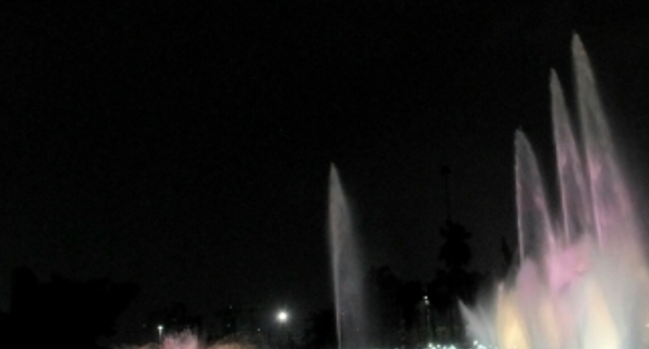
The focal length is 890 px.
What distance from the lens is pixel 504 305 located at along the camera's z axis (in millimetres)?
41134

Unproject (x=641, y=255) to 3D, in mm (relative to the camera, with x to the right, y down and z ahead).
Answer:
(12498, 3198, 34238)

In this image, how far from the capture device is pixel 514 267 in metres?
42.4

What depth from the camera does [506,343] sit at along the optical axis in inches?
1621

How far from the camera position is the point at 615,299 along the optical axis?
32329 millimetres

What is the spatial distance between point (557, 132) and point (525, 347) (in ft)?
31.9

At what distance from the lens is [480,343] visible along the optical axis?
164 ft

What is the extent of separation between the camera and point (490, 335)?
147 ft

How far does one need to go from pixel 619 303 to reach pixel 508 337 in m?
9.40

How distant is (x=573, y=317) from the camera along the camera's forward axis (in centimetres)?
3395

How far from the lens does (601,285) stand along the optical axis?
3300cm

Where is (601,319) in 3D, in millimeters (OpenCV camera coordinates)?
(10256, 5384, 32423)

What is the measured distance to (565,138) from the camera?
35843mm

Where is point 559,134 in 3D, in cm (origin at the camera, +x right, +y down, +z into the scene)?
(969, -165, 3602)
